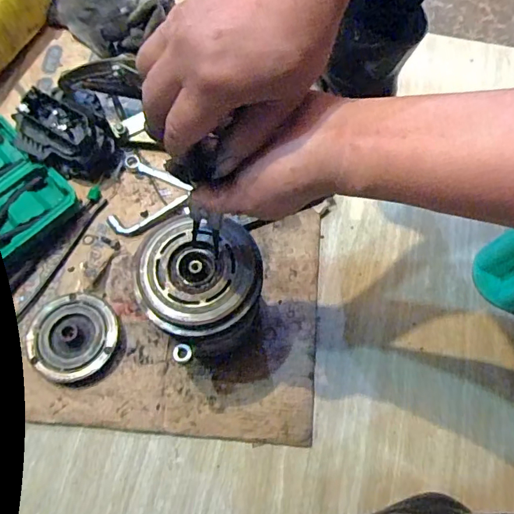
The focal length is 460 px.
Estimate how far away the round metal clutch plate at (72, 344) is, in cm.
54.2
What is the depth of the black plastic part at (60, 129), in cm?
60.9
